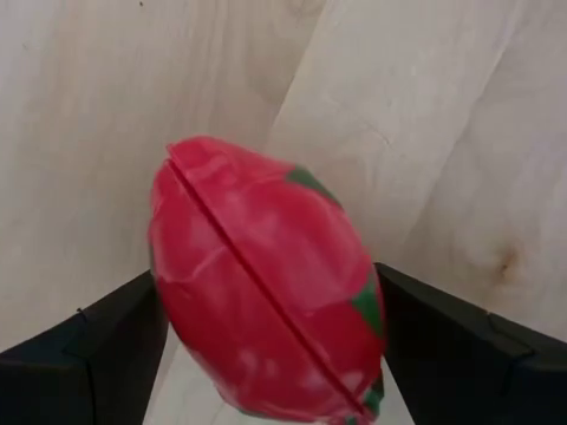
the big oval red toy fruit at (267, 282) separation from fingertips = 0.04 m
